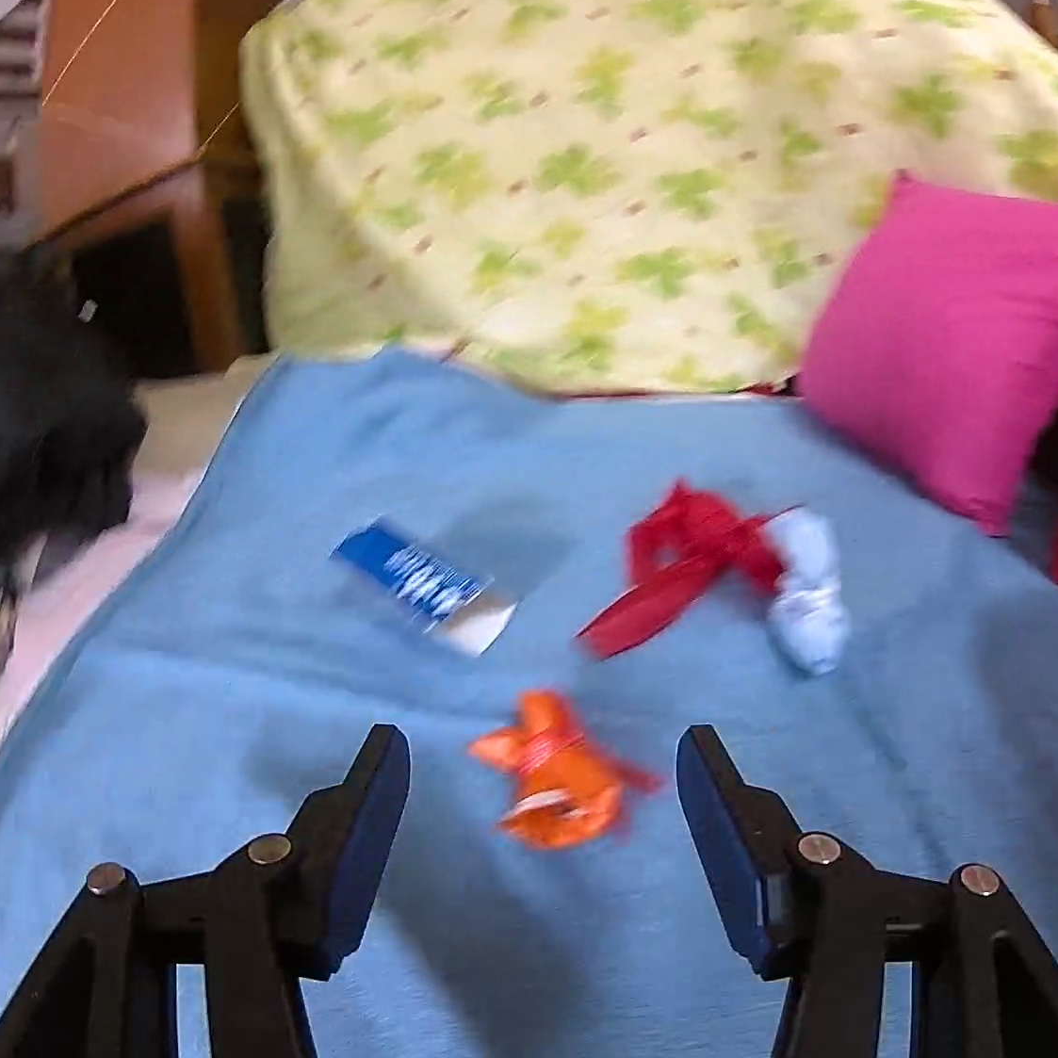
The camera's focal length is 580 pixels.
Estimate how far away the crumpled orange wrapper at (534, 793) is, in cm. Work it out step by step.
Actual size ≈ 5.1 cm
Edges: (500, 827), (591, 739)
Size in the image = √((591 - 500)² + (827 - 739)²) = 127 px
Distance = focal length × actual size / size in the image = 580 × 5.1 / 127 = 23.3 cm
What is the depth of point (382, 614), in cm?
35.0
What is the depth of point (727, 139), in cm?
70.5
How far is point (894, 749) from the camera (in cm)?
22.8
